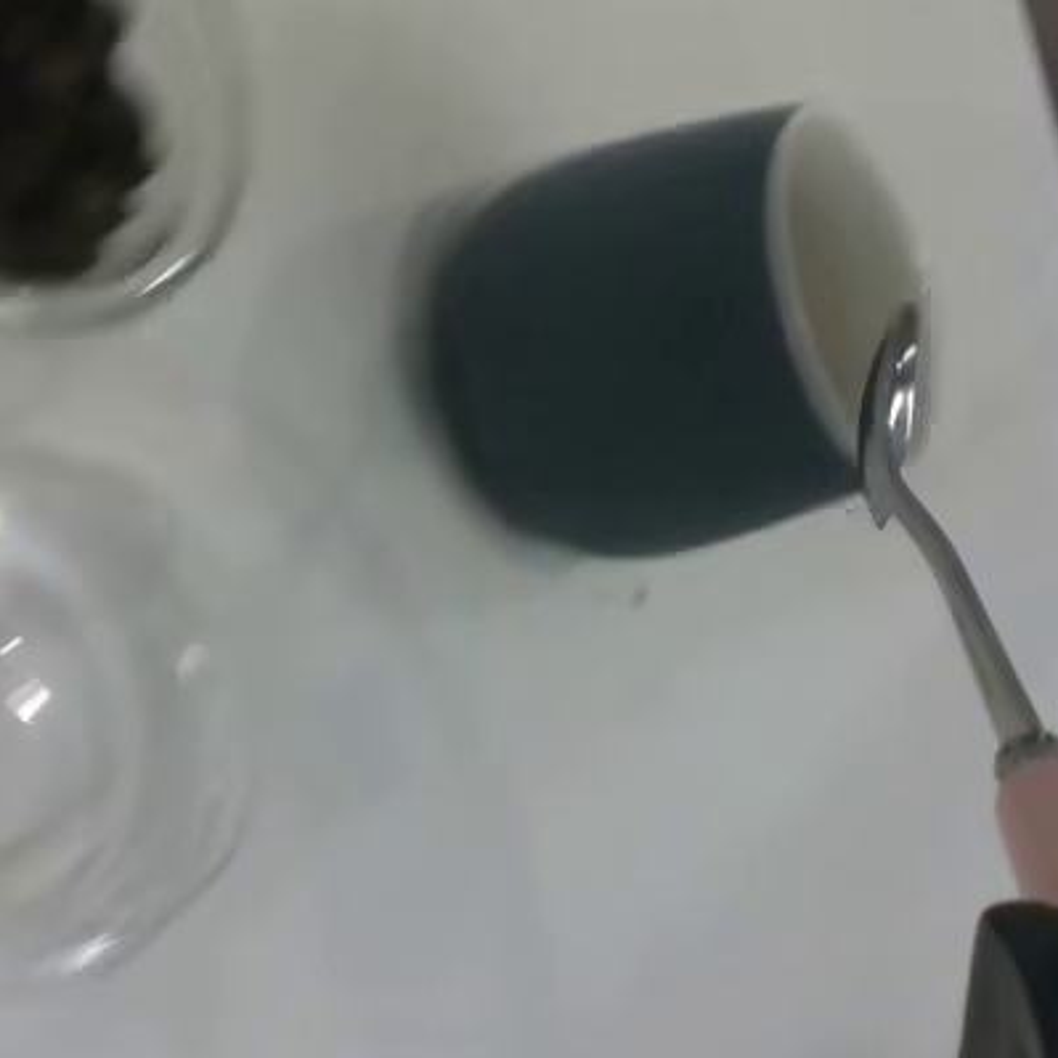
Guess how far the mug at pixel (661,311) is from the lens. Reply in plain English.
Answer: Around 32.5 centimeters.
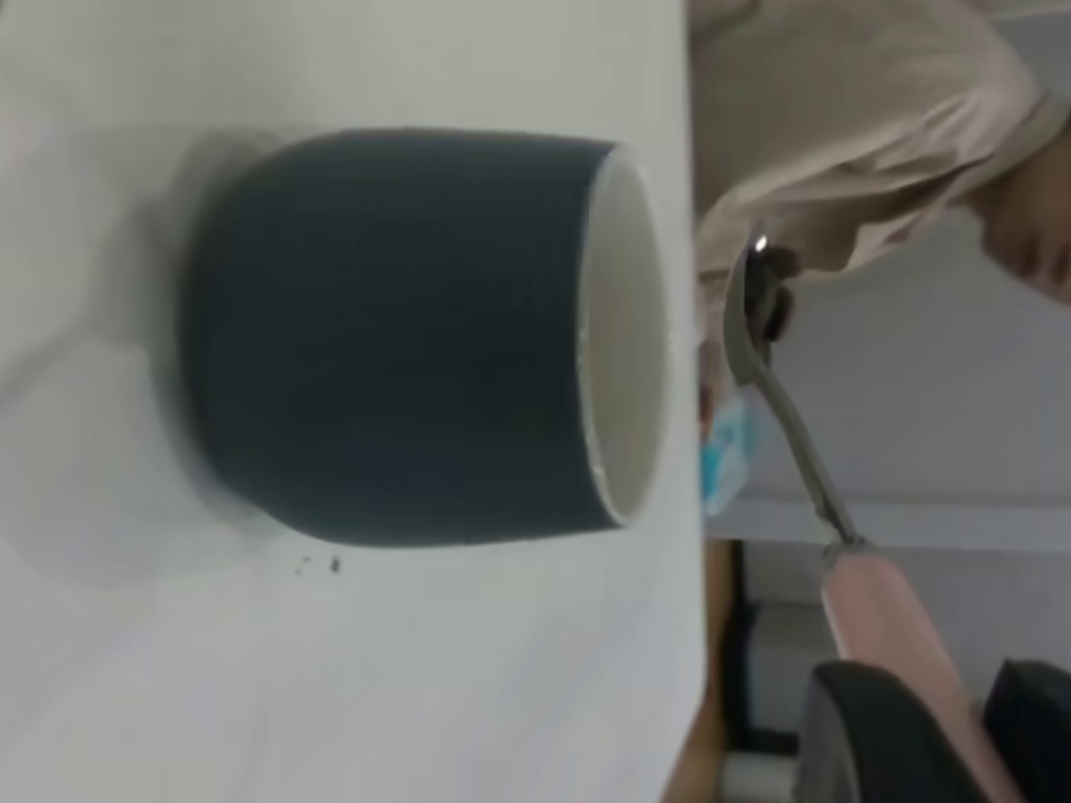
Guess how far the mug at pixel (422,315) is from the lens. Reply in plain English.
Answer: Around 22.5 centimeters.
